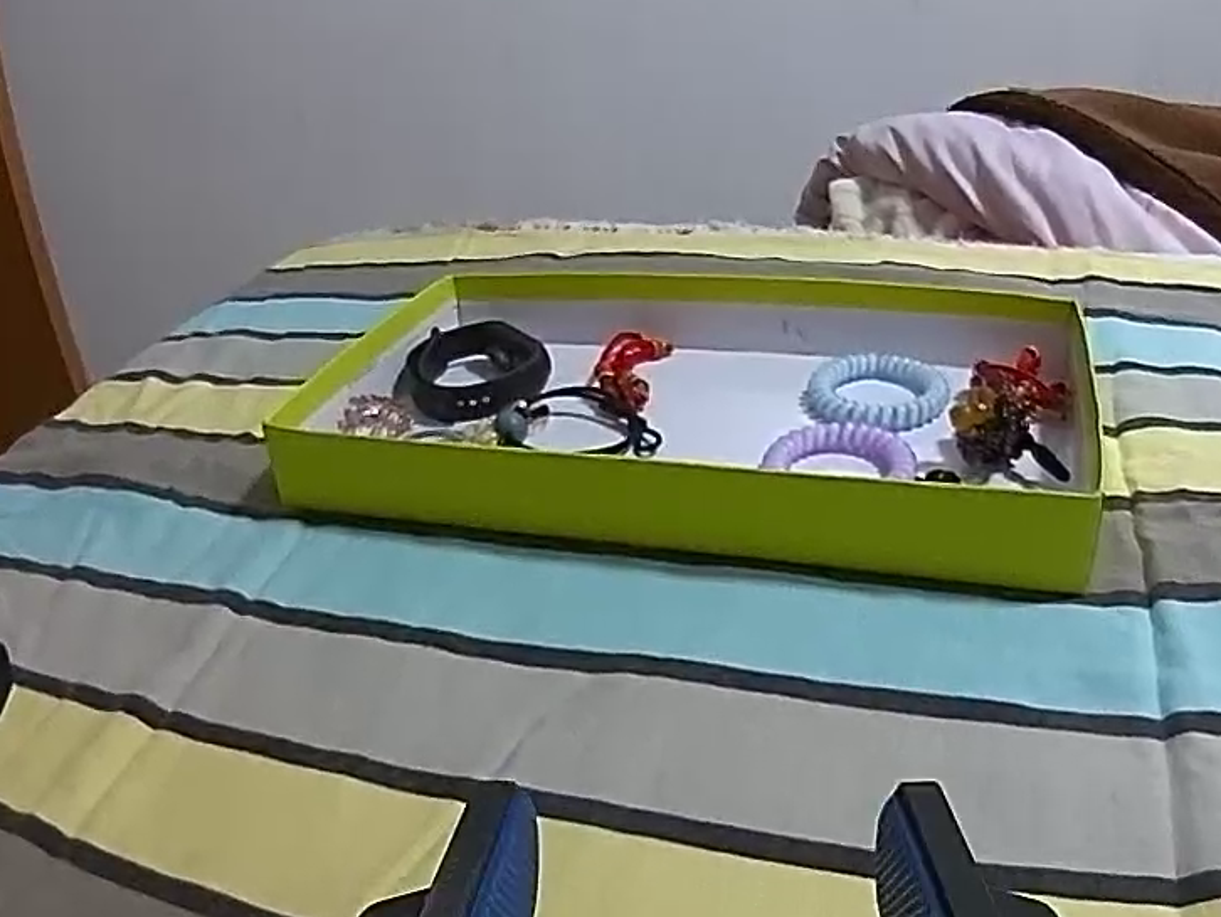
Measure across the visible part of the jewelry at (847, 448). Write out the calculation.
True size ≈ 4.7 cm
Edge pixels: (773, 443), (914, 453)
Size in pixels = √((914 - 773)² + (453 - 443)²) = 141 px
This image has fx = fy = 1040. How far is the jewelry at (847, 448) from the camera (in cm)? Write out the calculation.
Depth = focal length · true size / size in pixels = 1040 · 4.7 / 141 = 34.7 cm
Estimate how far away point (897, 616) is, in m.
0.286
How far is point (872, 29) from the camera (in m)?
1.367
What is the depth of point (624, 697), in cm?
26.7
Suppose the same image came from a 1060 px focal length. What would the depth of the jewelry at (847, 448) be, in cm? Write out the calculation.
Depth = focal length · true size / size in pixels = 1060 · 4.7 / 141 = 35.3 cm
